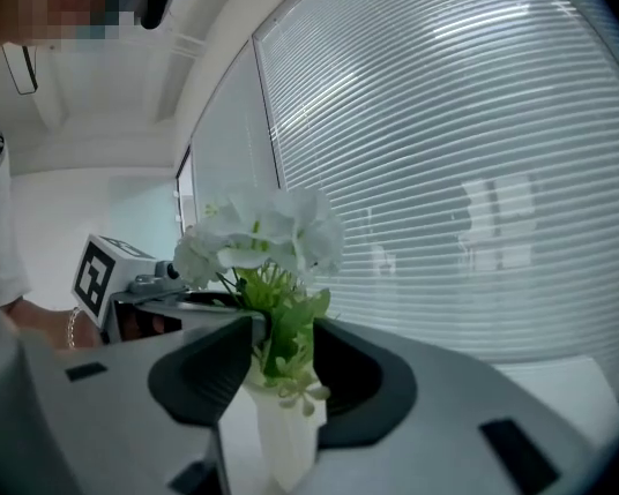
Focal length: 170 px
### How far from the camera would you say pixel (390,283) is?
roughly 47.8 centimeters

### Which is nearer to us in this shot, pixel (343,107) or pixel (142,163)?
pixel (343,107)

### Give the depth of pixel (310,133) relative to the camera.
roughly 56.5 centimeters

### Estimate the distance that separates pixel (142,163) and pixel (437,279).
roughly 326.4 centimeters

### When you look at this picture and think about how far things are from the camera, which would you say is nearer, pixel (312,182) or pixel (437,279)?
pixel (437,279)

### depth from camera for pixel (185,209)
roughly 213.5 centimeters

